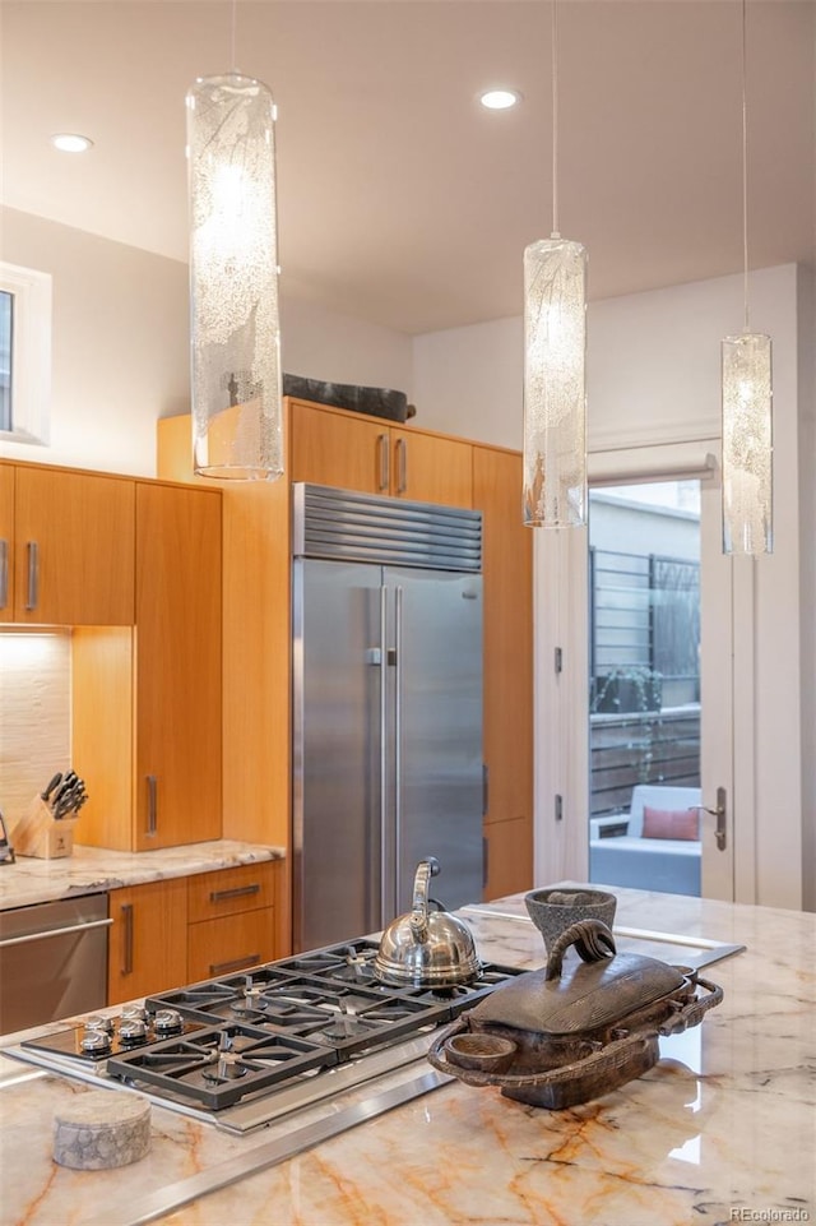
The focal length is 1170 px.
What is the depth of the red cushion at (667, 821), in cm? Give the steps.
Opposite edges: (642, 823), (699, 824)
Actual size ≈ 21.7 cm
Size in pixels = √((699 - 642)² + (824 - 823)²) = 57 px
Distance = focal length · actual size / size in pixels = 1170 · 21.7 / 57 = 445.4 cm
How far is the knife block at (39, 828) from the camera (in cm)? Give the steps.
Opposite edges: (10, 835), (74, 834)
Actual size ≈ 18.6 cm
Size in pixels = √((74 - 10)² + (835 - 834)²) = 64 px
Distance = focal length · actual size / size in pixels = 1170 · 18.6 / 64 = 340.0 cm
